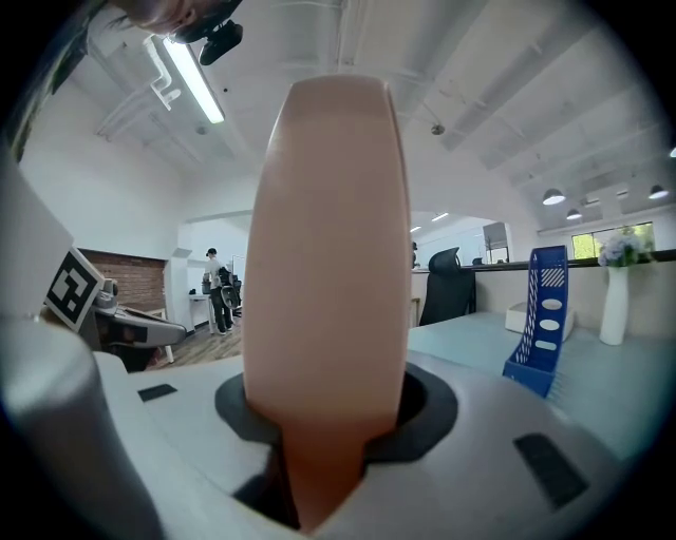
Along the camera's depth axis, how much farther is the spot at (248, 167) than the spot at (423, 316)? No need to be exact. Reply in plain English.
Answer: The spot at (248, 167) sits 106cm further back.
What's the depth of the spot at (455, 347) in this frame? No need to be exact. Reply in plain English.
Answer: Its depth is about 44cm.
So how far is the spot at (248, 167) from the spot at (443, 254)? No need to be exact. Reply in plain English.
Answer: roughly 296cm
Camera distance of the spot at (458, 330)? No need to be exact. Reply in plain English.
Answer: The spot at (458, 330) sits about 56cm away.
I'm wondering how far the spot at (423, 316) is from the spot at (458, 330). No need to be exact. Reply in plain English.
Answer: 59cm or so.
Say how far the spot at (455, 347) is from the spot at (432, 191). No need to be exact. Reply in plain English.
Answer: That's roughly 332cm.
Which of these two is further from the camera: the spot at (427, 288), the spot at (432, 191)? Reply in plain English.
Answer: I think the spot at (432, 191).
